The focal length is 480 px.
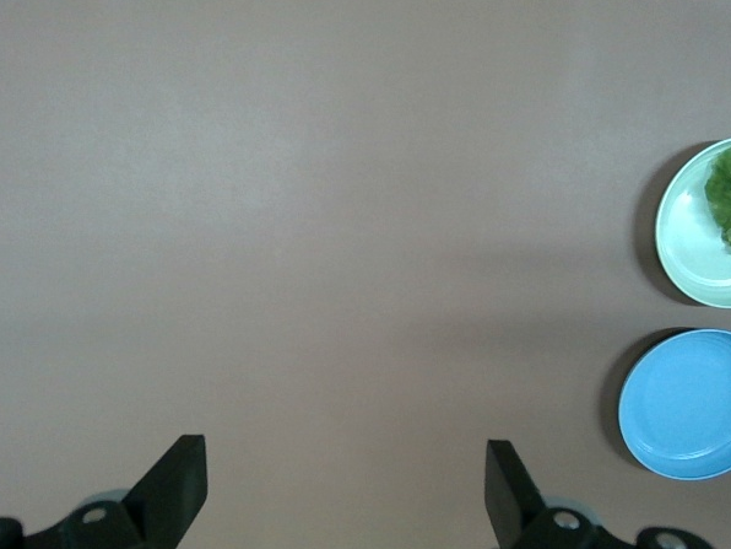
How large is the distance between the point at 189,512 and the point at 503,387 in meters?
0.511

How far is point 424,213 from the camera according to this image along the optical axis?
0.562m

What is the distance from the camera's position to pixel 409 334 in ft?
1.912

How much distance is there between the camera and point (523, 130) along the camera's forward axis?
54.8cm

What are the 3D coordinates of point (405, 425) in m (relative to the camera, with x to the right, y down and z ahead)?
(0.051, 0.192, 0.600)

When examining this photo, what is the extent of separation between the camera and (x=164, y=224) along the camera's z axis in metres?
0.567

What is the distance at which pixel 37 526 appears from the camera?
62.4 cm

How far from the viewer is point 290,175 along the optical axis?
55.7cm

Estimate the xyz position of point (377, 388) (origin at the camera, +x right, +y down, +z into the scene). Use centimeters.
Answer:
(1.5, 14.3, 59.3)

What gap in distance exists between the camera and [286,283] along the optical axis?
0.575 meters

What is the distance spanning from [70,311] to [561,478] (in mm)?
655

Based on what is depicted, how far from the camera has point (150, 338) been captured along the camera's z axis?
587 millimetres

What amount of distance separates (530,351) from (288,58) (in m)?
0.450

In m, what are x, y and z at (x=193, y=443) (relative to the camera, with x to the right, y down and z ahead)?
(-0.052, 0.051, 0.142)

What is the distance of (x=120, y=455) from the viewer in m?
0.609

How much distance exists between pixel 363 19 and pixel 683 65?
370 millimetres

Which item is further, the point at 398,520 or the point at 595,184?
the point at 398,520

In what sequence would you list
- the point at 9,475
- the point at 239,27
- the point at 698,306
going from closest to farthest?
the point at 239,27 < the point at 698,306 < the point at 9,475

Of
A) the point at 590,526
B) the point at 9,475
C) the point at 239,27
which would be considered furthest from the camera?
the point at 9,475

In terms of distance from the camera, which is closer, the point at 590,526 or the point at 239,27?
the point at 590,526

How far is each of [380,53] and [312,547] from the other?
624 mm

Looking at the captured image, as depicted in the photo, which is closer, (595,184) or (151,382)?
(595,184)

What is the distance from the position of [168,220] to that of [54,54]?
0.218 m
